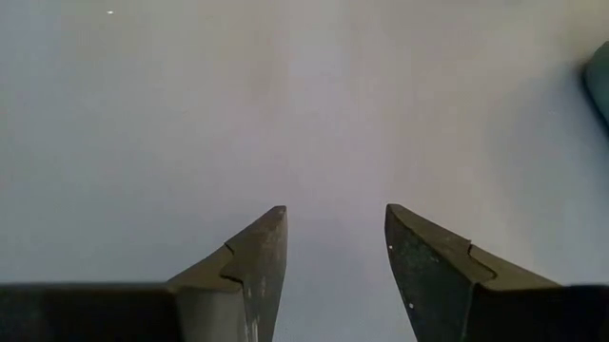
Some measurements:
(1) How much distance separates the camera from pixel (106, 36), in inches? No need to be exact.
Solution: 6
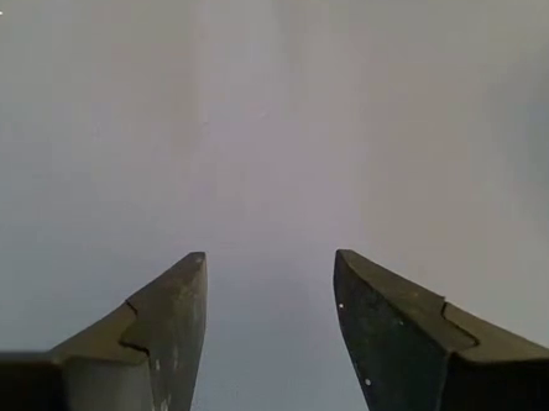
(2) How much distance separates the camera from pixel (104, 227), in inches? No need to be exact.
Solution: 5
